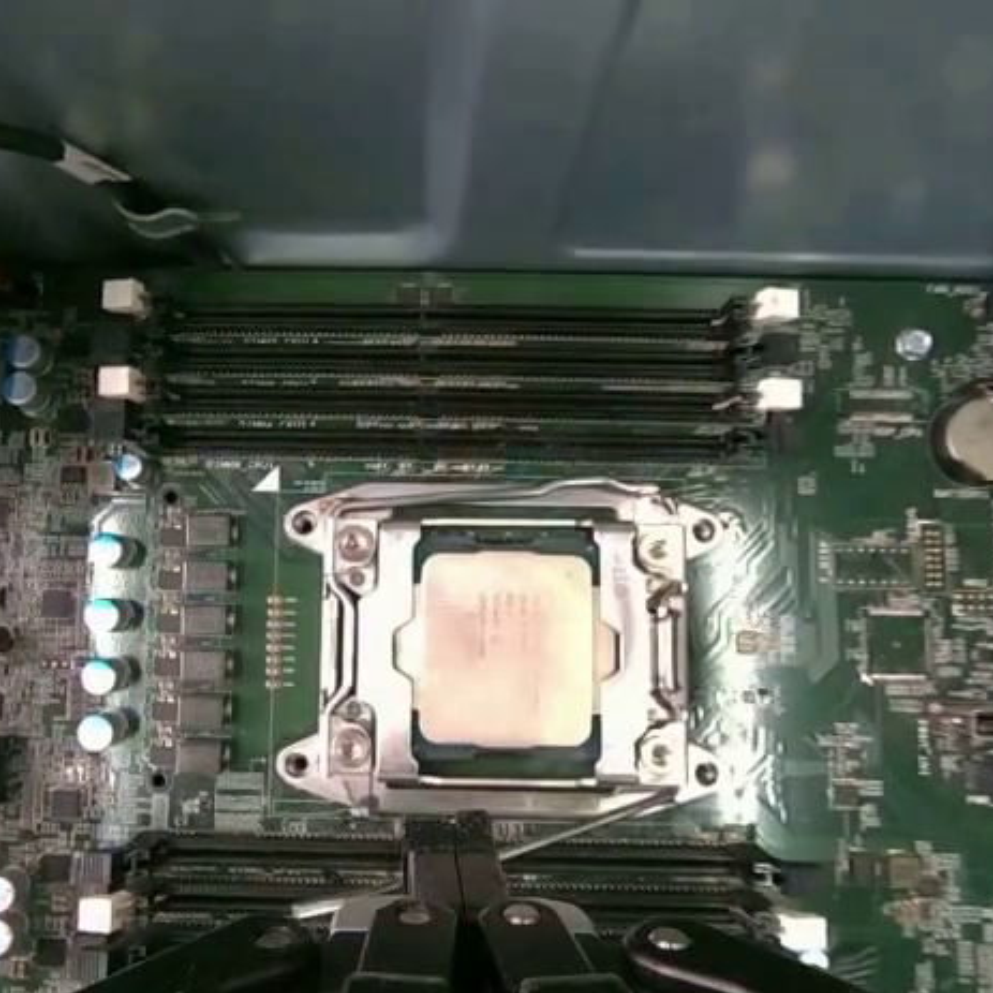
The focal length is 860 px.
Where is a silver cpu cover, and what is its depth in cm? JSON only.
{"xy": [363, 646], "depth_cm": 19.3}
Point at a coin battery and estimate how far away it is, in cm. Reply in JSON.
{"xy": [983, 436], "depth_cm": 19.7}
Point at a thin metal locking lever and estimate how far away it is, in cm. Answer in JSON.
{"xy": [597, 816], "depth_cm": 19.2}
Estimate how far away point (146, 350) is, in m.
0.19
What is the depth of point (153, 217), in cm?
18.3
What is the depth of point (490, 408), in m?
0.20
